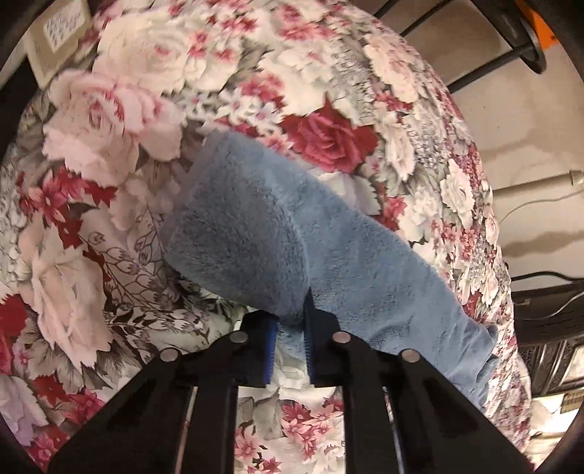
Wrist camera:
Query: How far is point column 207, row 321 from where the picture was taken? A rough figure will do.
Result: Roughly 10 cm.
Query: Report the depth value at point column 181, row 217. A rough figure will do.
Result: Looks like 9 cm.
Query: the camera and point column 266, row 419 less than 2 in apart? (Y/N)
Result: N
